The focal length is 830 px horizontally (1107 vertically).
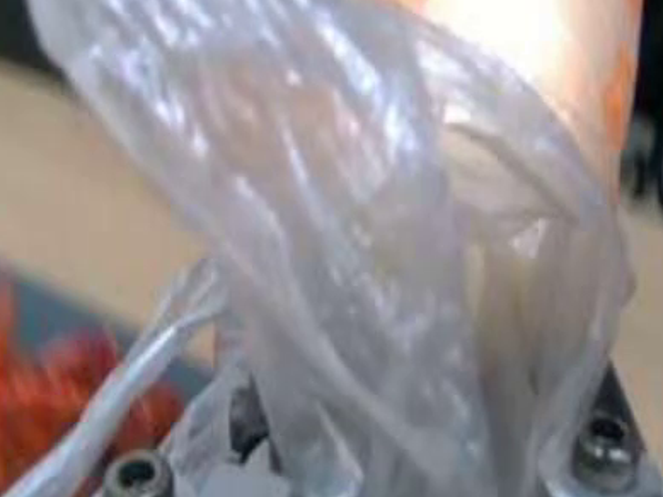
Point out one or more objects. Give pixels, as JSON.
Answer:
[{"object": "plastic wrap", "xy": [403, 114]}]

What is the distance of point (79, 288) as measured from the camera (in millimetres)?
417

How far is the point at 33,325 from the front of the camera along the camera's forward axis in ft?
1.284

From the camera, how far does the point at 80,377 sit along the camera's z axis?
1.109ft

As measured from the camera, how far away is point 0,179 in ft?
1.543

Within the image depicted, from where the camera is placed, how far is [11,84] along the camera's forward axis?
0.546 metres
